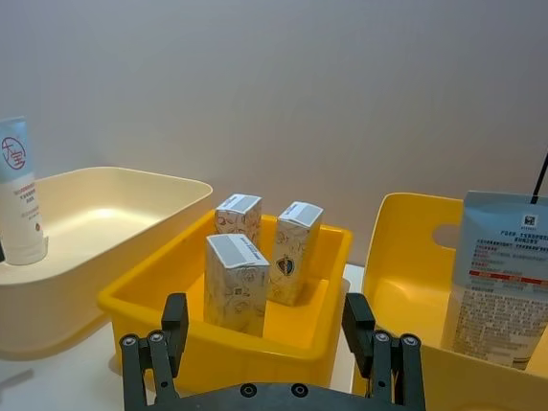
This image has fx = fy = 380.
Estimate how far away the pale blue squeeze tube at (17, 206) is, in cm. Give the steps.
Real span ≈ 17.4 cm
Edge pixels: (1, 121), (29, 263)
Apparent span = sqrt((29 - 1)^2 + (263 - 121)^2) = 145 px
Distance from the camera = focal length * real span / apparent span = 380 * 17.4 / 145 = 45.6 cm
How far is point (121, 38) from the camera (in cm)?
55.4
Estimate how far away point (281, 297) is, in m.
0.411
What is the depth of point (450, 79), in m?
0.405
